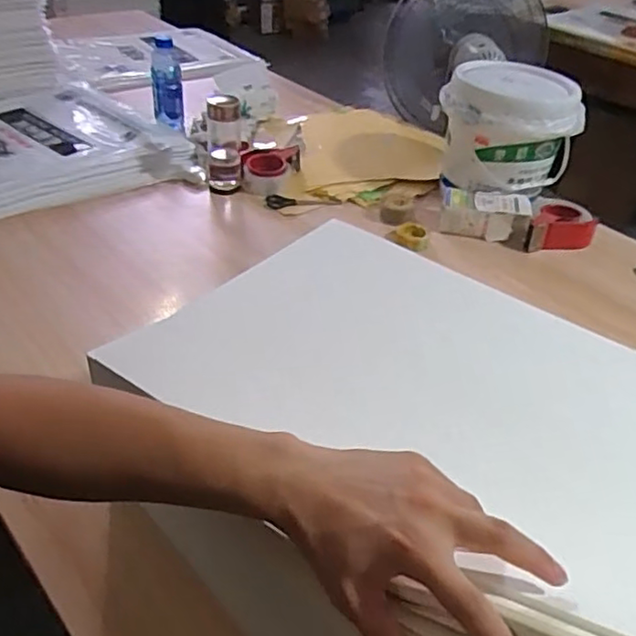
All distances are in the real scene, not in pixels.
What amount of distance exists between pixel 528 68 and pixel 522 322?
89.5 centimetres

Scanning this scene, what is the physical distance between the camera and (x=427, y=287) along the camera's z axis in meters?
0.72

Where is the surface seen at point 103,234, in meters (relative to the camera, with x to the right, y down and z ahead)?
(-0.401, -0.157, 1.167)

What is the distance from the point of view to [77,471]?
1.341ft

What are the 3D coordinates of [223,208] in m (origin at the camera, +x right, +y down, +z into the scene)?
(-0.192, -0.223, 1.261)

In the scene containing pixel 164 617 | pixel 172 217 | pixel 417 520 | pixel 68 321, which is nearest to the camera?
pixel 417 520

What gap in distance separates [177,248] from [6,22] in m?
0.72

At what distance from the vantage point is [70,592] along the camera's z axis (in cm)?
61.6

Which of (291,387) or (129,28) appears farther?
(129,28)

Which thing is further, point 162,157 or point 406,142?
point 406,142

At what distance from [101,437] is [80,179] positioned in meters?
0.97

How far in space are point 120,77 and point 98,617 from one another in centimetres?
154.9

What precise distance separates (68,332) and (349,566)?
776mm

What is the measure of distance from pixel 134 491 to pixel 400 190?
105.2 centimetres

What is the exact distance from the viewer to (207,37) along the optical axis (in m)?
2.12

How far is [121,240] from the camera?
45.73 inches

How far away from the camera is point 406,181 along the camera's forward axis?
1.35 m

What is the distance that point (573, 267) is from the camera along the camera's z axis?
3.836ft

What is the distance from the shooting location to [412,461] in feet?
1.31

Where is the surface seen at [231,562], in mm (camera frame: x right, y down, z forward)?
(-85, 241, 611)

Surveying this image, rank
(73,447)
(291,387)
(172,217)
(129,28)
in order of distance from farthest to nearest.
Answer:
(129,28) > (172,217) > (291,387) > (73,447)

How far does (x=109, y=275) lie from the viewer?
1077mm
